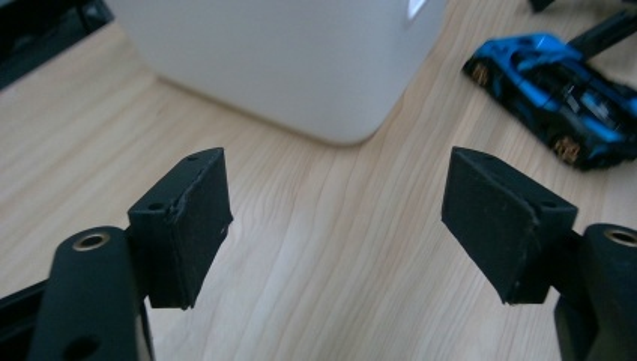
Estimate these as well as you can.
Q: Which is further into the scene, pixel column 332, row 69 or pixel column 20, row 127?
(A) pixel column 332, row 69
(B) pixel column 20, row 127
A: (B)
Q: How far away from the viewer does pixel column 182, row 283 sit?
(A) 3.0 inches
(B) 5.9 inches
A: (A)
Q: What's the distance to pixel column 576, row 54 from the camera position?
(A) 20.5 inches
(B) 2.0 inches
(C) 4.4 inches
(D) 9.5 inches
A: (D)
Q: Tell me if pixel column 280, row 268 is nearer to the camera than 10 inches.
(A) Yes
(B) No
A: (A)
